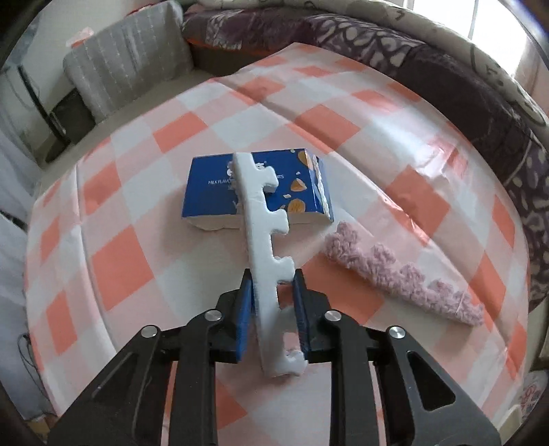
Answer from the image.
Input: What depth would a depth sensor at the camera report for the notched white foam strip near column 264, row 240? Tell me briefly.
Output: 116 millimeters, roughly.
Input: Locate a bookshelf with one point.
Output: There isn't a bookshelf in this view.
Input: Depth of the flattened blue biscuit box near column 213, row 189 from the viewer? Tell me briefly.
Output: 143 millimeters from the camera.
